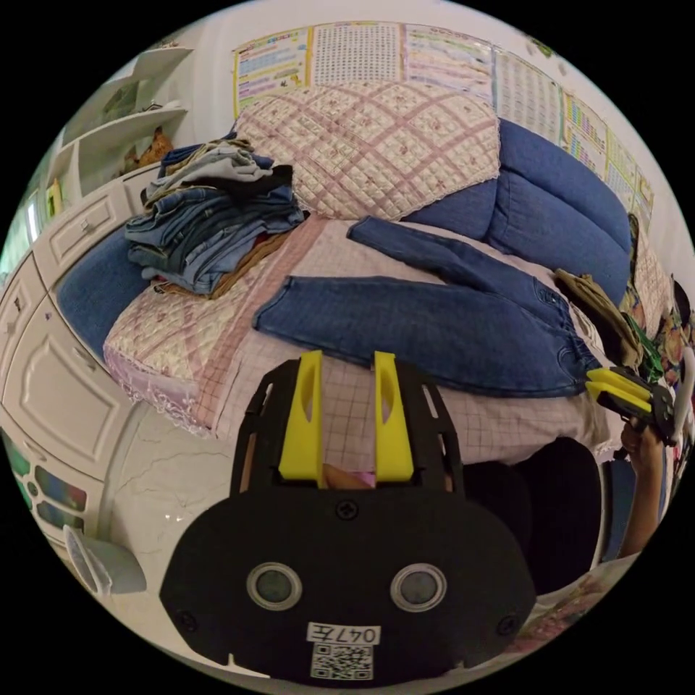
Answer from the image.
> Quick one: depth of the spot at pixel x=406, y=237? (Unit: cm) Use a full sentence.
The camera sees the spot at pixel x=406, y=237 at a depth of 52.6 centimetres.
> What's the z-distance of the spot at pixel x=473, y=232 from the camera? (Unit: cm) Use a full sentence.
The spot at pixel x=473, y=232 sits 60.5 centimetres from the camera.
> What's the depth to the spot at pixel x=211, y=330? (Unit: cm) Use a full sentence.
The spot at pixel x=211, y=330 lies at roughly 33.3 centimetres from the camera.
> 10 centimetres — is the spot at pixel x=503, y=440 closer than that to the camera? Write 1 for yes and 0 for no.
0
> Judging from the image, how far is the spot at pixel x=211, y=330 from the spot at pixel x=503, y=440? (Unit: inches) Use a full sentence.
Between the spot at pixel x=211, y=330 and the spot at pixel x=503, y=440, the distance is 20.2 inches.
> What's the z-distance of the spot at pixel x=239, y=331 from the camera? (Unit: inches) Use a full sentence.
The spot at pixel x=239, y=331 appears at a camera distance of 12.7 inches.
